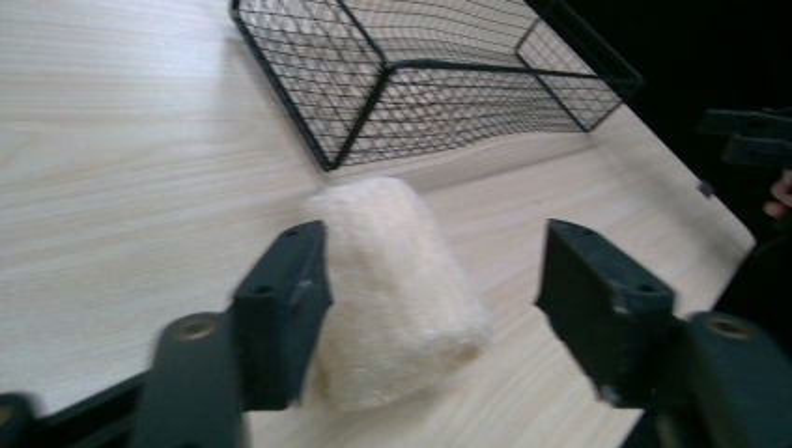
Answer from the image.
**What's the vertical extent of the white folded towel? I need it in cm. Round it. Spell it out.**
Seven centimetres.

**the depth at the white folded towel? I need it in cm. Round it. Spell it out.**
Thirteen centimetres.

